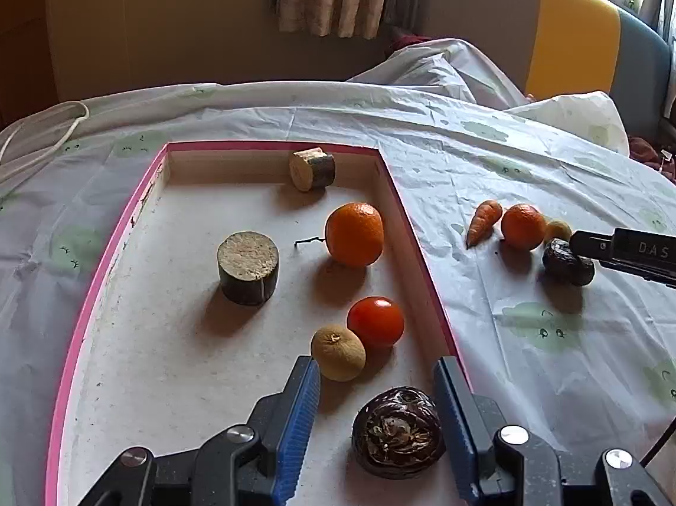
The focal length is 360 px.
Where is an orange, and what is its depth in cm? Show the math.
Pixel: (355, 226)
Edges: (354, 203), (354, 266)
Size in pixels = 266 - 203 = 63 px
True size ~ 3.8 cm
Depth = focal length * true size / size in pixels = 360 * 3.8 / 63 = 21.7 cm
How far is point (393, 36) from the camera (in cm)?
91.2
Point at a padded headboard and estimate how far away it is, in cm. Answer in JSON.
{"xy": [552, 34], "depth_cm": 88.6}
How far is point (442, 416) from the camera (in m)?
0.098
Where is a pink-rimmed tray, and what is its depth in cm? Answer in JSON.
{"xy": [169, 364], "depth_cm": 16.1}
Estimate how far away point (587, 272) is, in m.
0.243
